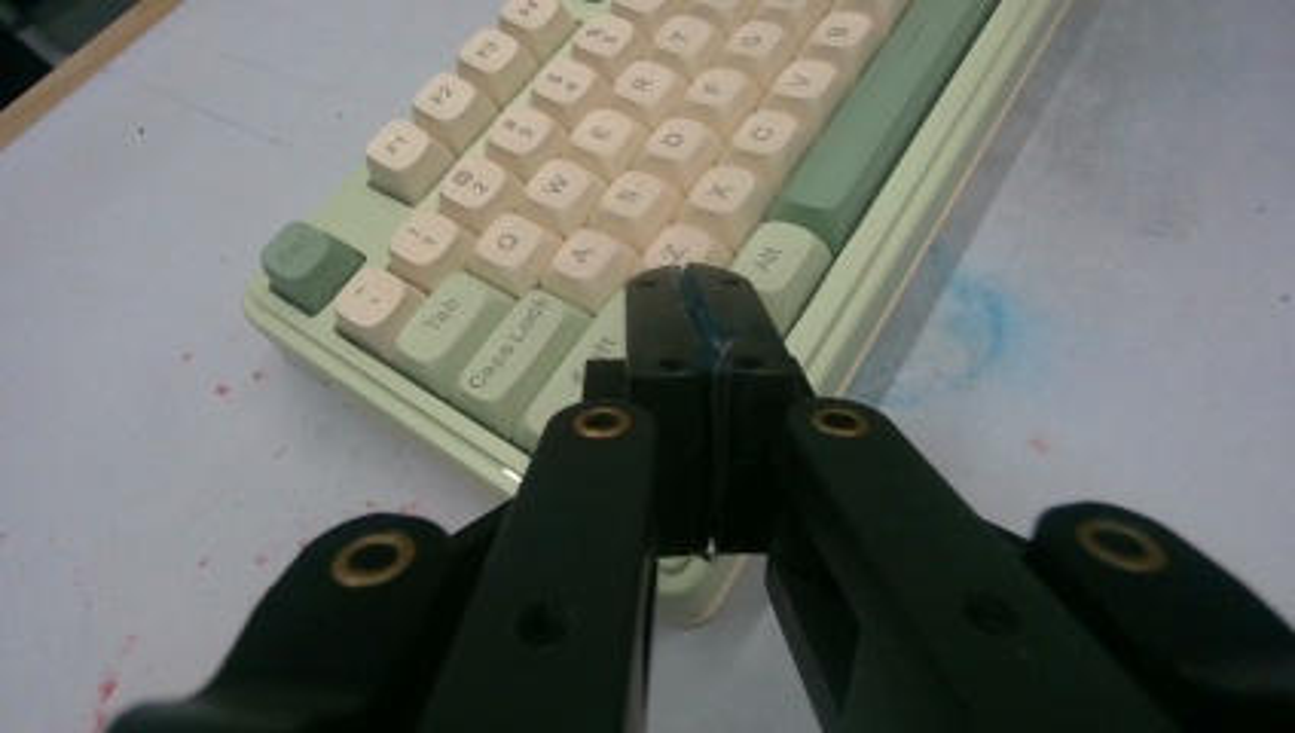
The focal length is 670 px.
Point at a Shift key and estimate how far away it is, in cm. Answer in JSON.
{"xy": [542, 328], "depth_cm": 14.1}
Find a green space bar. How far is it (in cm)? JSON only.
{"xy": [844, 172], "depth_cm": 14.5}
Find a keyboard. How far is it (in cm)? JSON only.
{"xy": [749, 135], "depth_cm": 15.4}
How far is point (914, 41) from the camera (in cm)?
15.9
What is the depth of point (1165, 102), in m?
0.167
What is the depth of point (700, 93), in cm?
16.5
